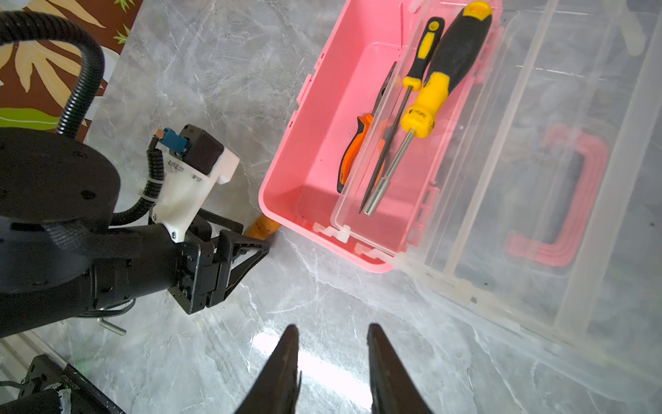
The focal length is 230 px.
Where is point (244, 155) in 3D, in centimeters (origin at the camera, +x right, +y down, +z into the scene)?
(-13.0, -7.2, 35.4)

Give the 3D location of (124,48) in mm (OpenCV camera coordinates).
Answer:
(-459, -329, 519)

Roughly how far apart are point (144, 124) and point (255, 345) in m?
0.429

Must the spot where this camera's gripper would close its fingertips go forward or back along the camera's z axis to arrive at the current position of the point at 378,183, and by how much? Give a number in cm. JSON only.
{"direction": "forward", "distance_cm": 10.1}

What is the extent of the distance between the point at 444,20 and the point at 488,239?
7.78 inches

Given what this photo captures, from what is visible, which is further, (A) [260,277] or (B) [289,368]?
(A) [260,277]

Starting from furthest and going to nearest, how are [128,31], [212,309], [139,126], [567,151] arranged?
[128,31] → [139,126] → [212,309] → [567,151]

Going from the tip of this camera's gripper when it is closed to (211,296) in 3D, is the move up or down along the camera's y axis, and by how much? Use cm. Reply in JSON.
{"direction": "down", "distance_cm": 2.8}

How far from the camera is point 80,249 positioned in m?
0.123

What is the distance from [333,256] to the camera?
0.282 meters

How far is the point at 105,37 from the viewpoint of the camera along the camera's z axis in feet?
1.777

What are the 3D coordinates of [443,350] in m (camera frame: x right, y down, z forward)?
(0.112, 0.133, 0.230)

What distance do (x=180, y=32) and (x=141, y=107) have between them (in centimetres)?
16.1

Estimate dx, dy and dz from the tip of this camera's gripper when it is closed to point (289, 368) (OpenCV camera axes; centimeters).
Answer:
(-1.2, -0.2, -2.0)

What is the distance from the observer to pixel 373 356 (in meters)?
0.080

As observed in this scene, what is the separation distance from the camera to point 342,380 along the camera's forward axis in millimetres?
251

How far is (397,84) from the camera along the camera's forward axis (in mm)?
214

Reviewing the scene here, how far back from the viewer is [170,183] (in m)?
0.198

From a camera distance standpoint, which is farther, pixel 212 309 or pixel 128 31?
pixel 128 31

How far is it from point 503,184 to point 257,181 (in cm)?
30.2

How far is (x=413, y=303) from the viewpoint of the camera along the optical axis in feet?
0.809

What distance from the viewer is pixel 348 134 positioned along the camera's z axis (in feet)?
1.001

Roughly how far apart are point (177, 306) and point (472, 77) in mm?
436

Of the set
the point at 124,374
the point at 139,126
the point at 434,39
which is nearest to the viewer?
the point at 434,39

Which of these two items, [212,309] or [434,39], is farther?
[212,309]

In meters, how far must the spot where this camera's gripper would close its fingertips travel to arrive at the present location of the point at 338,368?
0.199

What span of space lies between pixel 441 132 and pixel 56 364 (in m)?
0.645
